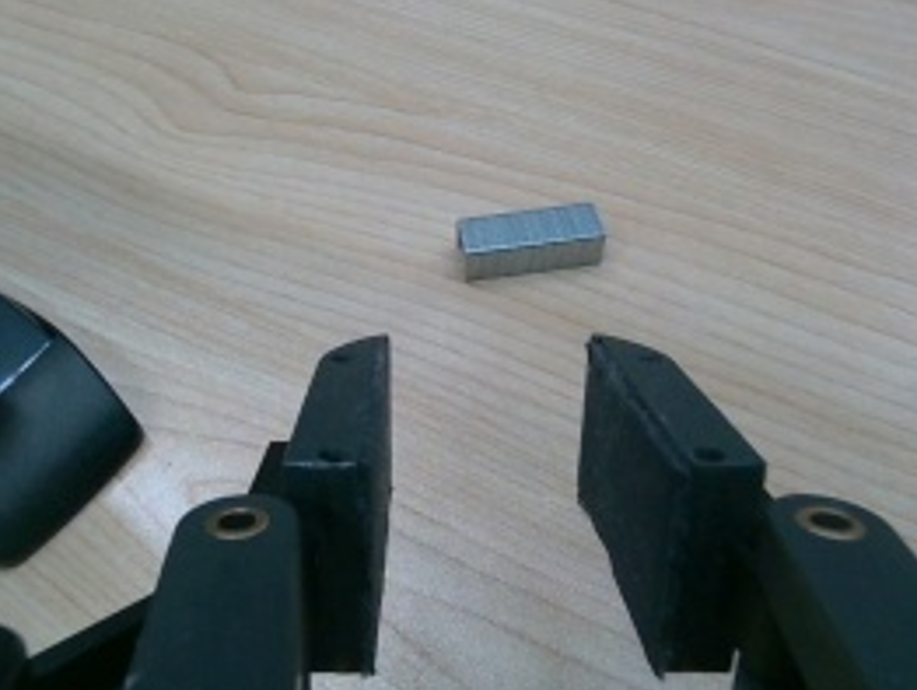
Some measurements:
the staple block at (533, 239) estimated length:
3.5 cm.
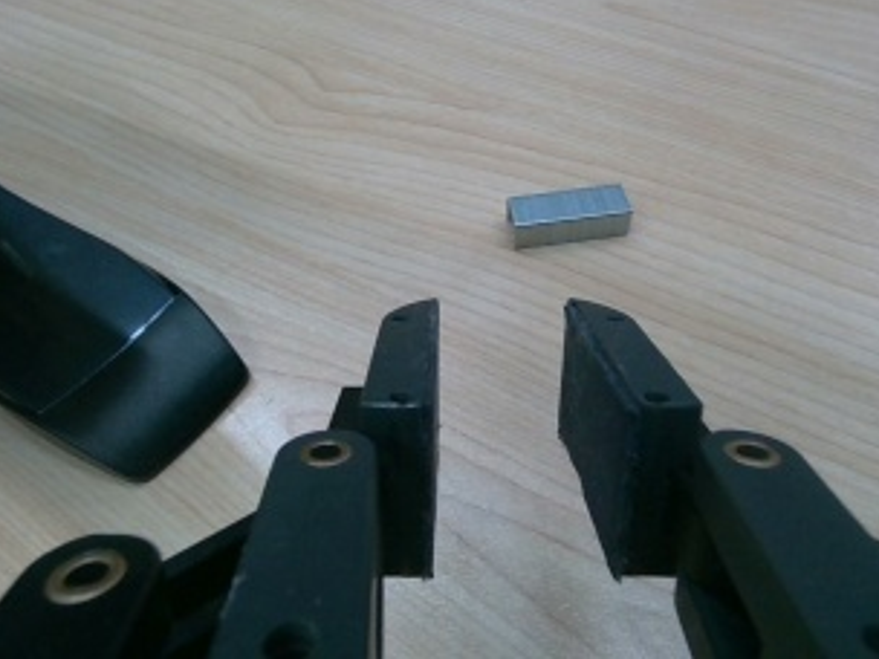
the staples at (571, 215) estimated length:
3.6 cm.
